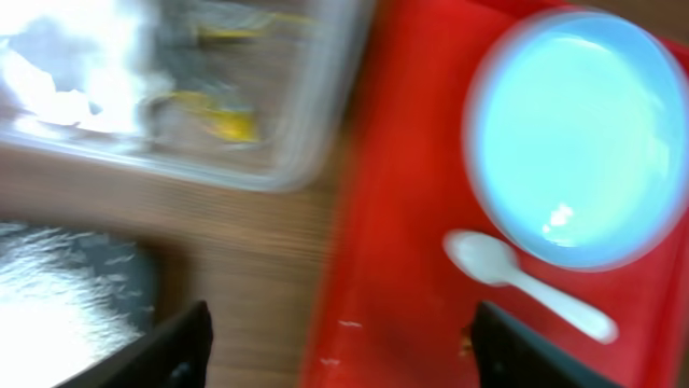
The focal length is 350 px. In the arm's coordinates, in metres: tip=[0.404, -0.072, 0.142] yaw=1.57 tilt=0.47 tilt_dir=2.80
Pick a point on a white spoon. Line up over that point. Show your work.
White spoon: pixel (481, 254)
Going straight down, the gripper lands at: (307, 240)
Gap right in the picture ≈ 0.128 m
Gap up in the picture ≈ -0.012 m
Picture right, in the arm's axes = (cos(yaw), sin(yaw)) = (cos(1.57), sin(1.57)) = (0.001, 1.000)
Picture up, in the arm's axes = (-sin(yaw), cos(yaw)) = (-1.000, 0.001)
Move = gap right × picture right + gap up × picture up = 0.128 × (0.001, 1.000) + (-0.012) × (-1.000, 0.001) = (0.012, 0.128) m
Target = tip + move = (0.404, -0.072) + (0.012, 0.128) = (0.416, 0.056) m
Distance to move = √(0.012² + 0.128²) = 0.129 m
Lined up before moving (within 0.02 m)? 0.129 ≥ 0.02, so no
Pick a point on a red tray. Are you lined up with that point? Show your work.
Red tray: pixel (401, 300)
Going straight down, the gripper lands at: (307, 240)
Gap right in the picture ≈ 0.069 m
Gap up in the picture ≈ -0.046 m
Picture right, in the arm's axes = (cos(yaw), sin(yaw)) = (cos(1.57), sin(1.57)) = (0.001, 1.000)
Picture up, in the arm's axes = (-sin(yaw), cos(yaw)) = (-1.000, 0.001)
Move = gap right × picture right + gap up × picture up = 0.069 × (0.001, 1.000) + (-0.046) × (-1.000, 0.001) = (0.046, 0.069) m
Target = tip + move = (0.404, -0.072) + (0.046, 0.069) = (0.450, -0.003) m
Distance to move = √(0.046² + 0.069²) = 0.083 m
Lined up (within 0.02 m)? 0.083 ≥ 0.02, so no
